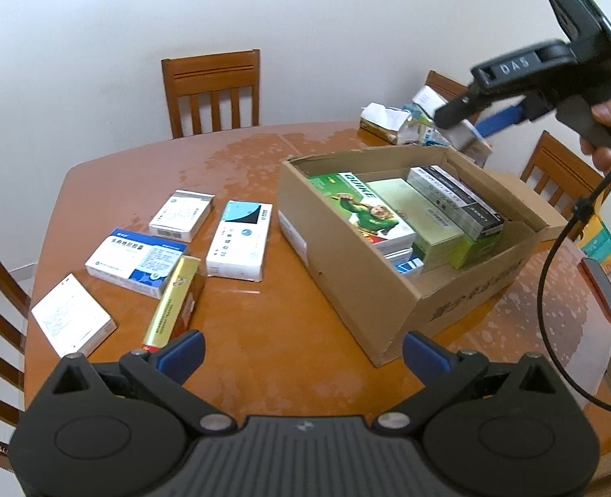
viewer distance to the spot at pixel x=517, y=64 (centimeters): 12.0
depth at the spot at pixel x=77, y=262 (centimeters): 31.8
depth at the spot at pixel x=436, y=57 (centimeters): 129.4
